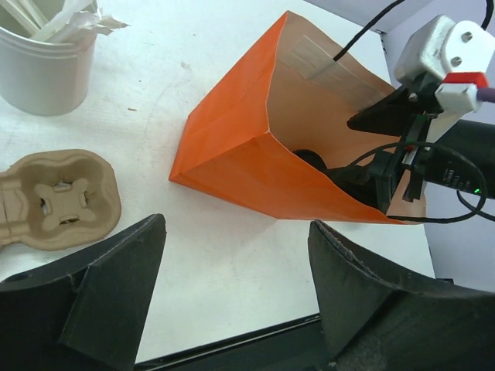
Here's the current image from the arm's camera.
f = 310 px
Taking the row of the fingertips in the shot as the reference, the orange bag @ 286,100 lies above it.
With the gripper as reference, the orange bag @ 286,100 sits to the right.
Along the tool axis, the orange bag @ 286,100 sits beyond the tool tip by 25.3 cm.
